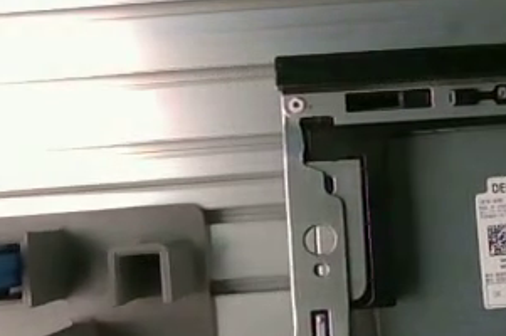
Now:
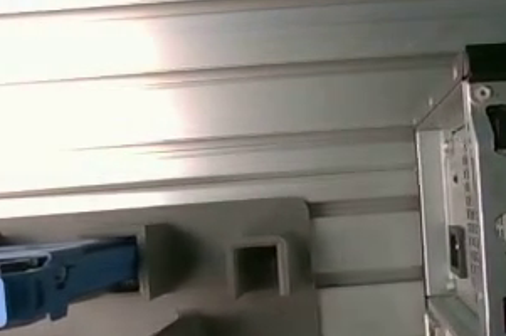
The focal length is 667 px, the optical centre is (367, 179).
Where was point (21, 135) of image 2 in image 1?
out of view
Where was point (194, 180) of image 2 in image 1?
[90, 187]
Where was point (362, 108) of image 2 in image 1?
[258, 114]
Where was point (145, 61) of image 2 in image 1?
[42, 68]
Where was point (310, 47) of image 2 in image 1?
[206, 54]
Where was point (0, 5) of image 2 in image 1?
out of view
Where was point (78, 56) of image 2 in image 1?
out of view
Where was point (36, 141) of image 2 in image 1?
out of view
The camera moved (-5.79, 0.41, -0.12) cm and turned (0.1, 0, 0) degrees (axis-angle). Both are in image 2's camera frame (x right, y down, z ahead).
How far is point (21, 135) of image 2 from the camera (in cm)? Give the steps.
Match in image 1: out of view, so can't triangulate
Depth by eye: about 36.9 cm
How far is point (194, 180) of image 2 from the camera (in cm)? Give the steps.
Match in image 1: (90, 187)
Lens distortion: small
Corrected for the turn = (90, 187) rotated by (-0.1, 0, 0) degrees = (90, 188)
Shift in x = 90 - 194 = -104 px
Pixels from centre = 90 - 367 = -277 px
Depth = (focal length * move right - pixels from centre * move ahead) / shift = (667 * (-5.79) - (-277) * (-0.12)) / (-104) = (-3861.93 - 33.24) / (-104) = -3895.17 / (-104) = 37.5 cm
